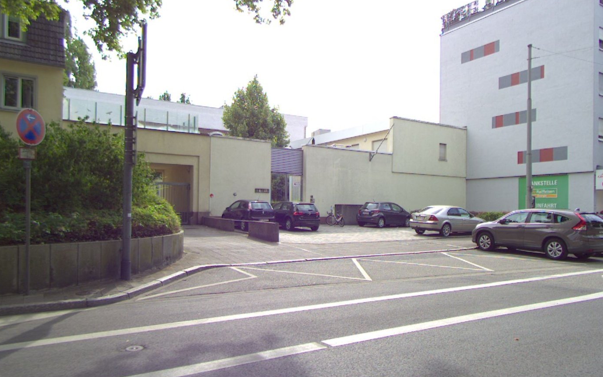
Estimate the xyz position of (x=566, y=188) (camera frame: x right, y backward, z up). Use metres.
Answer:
(17.59, -29.40, -0.03)

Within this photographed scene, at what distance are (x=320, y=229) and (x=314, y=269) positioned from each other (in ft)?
33.5

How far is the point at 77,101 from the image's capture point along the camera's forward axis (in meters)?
48.9

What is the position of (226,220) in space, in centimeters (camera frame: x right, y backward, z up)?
(-365, -2062, -150)

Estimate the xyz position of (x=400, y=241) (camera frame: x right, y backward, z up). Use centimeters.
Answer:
(386, -1696, -201)

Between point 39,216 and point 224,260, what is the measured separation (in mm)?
4920

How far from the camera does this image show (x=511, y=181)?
1282 inches

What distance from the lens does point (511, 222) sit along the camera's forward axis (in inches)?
622

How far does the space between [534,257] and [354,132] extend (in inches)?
935

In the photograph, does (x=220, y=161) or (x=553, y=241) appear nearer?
(x=553, y=241)

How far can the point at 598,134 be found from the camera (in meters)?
29.2

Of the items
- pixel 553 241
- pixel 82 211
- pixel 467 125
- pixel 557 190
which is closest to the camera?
pixel 82 211

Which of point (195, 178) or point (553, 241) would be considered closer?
point (553, 241)

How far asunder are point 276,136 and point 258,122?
7.14 feet

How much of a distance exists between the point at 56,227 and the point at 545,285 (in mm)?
9570

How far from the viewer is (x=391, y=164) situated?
3165cm

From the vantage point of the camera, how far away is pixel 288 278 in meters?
9.24

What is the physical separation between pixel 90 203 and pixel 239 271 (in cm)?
366

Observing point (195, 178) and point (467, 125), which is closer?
point (195, 178)

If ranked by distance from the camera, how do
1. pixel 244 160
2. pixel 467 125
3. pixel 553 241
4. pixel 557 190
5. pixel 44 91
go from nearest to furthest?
pixel 553 241
pixel 44 91
pixel 244 160
pixel 557 190
pixel 467 125

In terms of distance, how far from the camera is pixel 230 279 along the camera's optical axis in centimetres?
903

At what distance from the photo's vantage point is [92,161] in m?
10.1

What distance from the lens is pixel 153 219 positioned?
10.3 meters
